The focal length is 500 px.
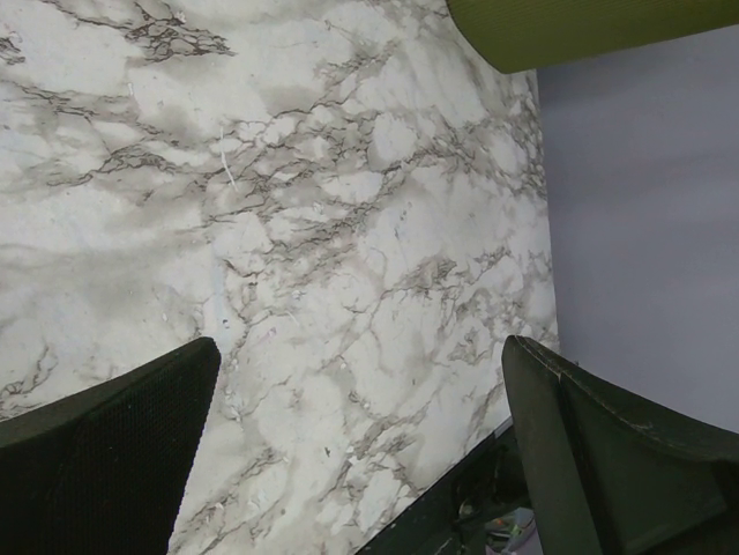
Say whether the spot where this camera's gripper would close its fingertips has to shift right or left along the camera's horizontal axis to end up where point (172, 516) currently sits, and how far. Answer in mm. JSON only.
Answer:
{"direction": "left", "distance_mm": 43}

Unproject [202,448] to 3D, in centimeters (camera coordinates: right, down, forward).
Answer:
(-9.9, 10.1, 29.7)

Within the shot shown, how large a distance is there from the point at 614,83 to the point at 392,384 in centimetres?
56.8

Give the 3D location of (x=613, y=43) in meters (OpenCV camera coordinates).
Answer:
(0.269, -0.257, 0.541)

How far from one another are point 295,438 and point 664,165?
0.633 metres

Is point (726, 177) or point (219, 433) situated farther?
point (726, 177)

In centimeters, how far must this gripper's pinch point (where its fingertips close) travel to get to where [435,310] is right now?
36.0

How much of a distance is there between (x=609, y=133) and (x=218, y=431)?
2.234ft

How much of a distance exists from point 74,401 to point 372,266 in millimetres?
336

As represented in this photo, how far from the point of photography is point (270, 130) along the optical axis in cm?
34.5

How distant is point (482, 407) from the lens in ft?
1.877

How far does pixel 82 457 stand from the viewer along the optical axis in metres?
0.082

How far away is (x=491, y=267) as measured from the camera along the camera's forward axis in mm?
601

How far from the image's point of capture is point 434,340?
49.7cm

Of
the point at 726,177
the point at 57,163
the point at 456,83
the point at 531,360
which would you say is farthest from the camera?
the point at 726,177

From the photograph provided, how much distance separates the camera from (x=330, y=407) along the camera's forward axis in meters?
0.381

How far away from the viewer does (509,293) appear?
639 millimetres

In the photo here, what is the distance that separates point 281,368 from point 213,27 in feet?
0.729

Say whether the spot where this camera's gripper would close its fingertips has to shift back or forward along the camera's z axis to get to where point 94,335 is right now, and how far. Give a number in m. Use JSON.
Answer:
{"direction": "forward", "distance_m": 0.104}

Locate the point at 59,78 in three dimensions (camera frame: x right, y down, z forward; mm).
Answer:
(-150, -96, 245)

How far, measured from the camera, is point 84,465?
0.083m

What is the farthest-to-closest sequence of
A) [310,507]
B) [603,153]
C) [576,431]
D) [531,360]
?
1. [603,153]
2. [310,507]
3. [531,360]
4. [576,431]

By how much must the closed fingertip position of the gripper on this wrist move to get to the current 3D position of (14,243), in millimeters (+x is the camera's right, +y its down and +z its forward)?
(-157, -36, 79)

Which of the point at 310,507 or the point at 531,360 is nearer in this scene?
the point at 531,360

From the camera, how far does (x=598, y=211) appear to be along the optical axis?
74.9 centimetres

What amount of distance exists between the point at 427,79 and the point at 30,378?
0.426 metres

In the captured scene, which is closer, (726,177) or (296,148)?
(296,148)
